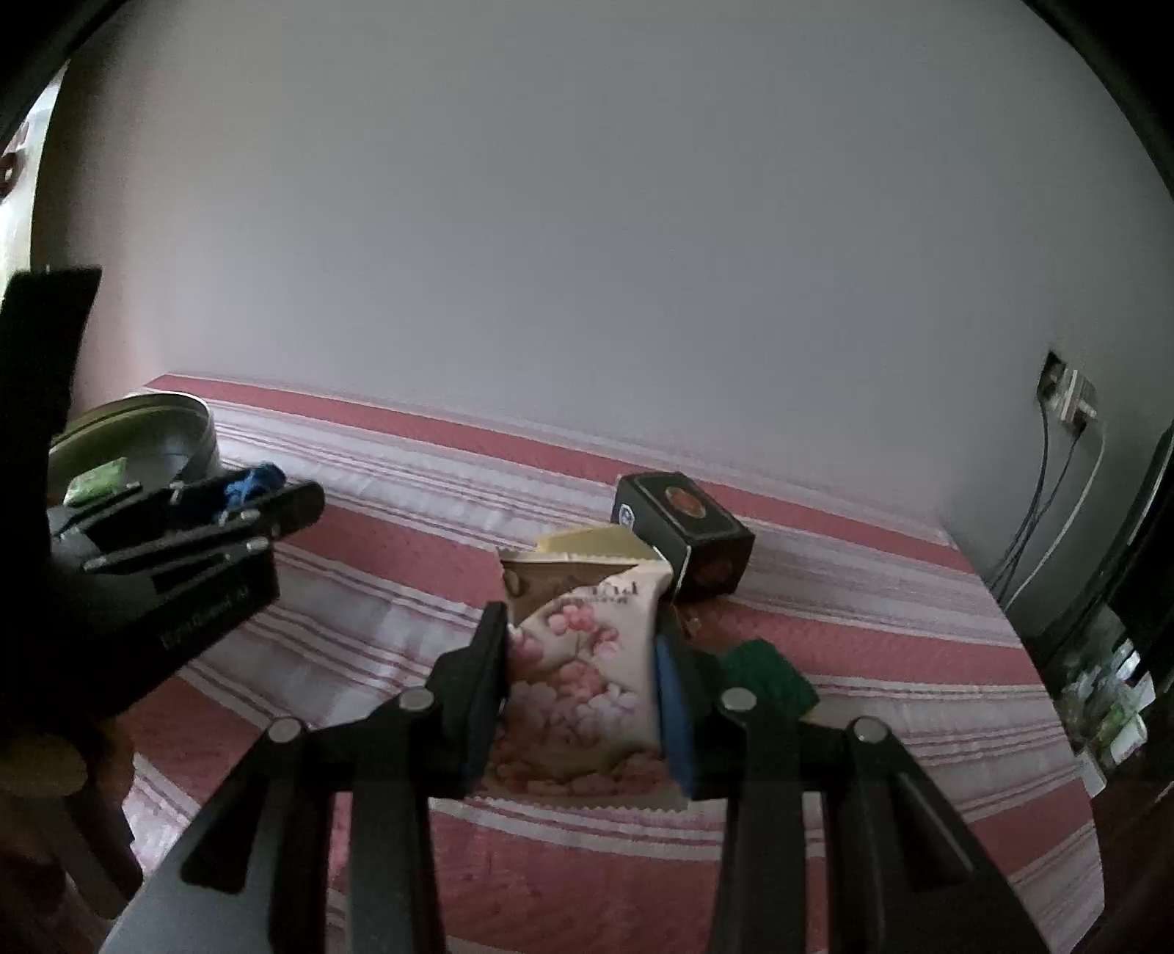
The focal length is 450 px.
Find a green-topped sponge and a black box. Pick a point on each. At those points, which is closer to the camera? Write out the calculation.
Green-topped sponge: pixel (756, 667), depth ≈ 20.6 cm
Black box: pixel (706, 548), depth ≈ 25.6 cm
Compare the depths: 20.6 < 25.6
Closer to the camera: green-topped sponge
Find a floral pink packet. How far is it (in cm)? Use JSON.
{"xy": [577, 730], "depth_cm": 9.1}
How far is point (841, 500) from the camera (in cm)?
45.4
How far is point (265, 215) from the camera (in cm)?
35.0
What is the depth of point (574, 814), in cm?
15.9
